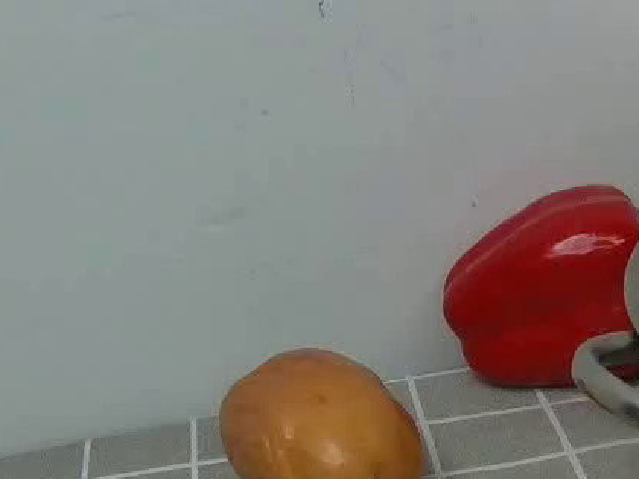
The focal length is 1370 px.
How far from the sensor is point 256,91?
556mm

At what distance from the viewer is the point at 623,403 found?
417 mm

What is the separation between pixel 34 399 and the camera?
0.596 m

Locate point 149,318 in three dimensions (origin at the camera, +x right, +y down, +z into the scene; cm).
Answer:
(-7.2, 3.4, 58.8)

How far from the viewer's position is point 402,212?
584 millimetres

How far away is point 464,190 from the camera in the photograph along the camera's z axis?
0.584 meters

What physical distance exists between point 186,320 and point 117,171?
2.92 inches

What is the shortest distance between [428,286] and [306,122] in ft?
0.300

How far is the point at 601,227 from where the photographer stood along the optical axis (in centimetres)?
54.8

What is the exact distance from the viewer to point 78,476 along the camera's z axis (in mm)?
569

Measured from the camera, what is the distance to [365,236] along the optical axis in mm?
586

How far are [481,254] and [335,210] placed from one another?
61mm

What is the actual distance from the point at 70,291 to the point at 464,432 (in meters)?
0.173

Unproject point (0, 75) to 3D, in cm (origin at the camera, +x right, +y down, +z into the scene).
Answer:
(-12.6, -6.6, 53.9)

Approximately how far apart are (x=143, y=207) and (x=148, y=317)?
0.050m

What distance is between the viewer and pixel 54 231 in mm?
567

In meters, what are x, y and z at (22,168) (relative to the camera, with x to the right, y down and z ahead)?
(-0.121, -0.030, 0.555)

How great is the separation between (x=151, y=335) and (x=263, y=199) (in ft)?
0.254
